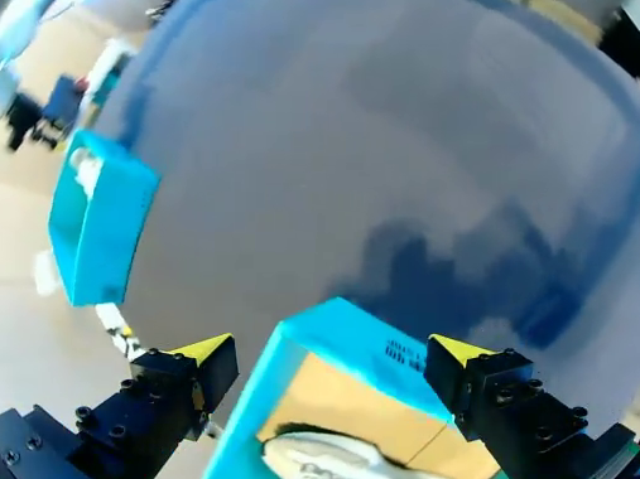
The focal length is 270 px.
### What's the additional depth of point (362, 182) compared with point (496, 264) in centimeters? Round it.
6

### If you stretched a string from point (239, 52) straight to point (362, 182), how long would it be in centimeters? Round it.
39

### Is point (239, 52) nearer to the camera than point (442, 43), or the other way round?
point (442, 43)

